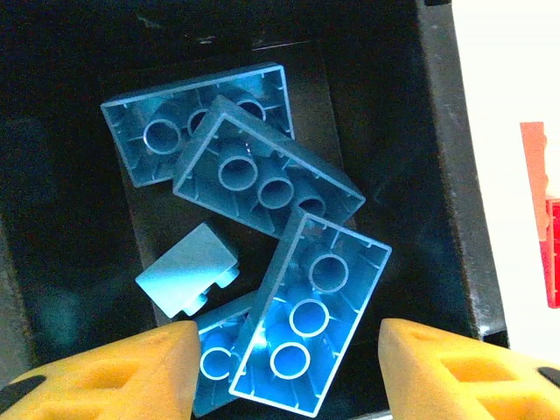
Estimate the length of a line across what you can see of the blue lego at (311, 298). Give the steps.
Physical size ~ 6.4 cm
Opposite edges: (265, 404), (343, 228)
Size in pixels = sqrt((343 - 265)**2 + (404 - 228)**2) = 193 px
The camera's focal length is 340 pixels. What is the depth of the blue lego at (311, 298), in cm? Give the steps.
Depth = focal length * physical size / size in pixels = 340 * 6.4 / 193 = 11.3 cm
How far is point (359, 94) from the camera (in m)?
0.126
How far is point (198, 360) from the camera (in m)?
0.093
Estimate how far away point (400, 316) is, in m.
0.132
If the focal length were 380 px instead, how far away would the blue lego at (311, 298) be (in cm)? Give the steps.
Depth = focal length * physical size / size in pixels = 380 * 6.4 / 193 = 12.6 cm
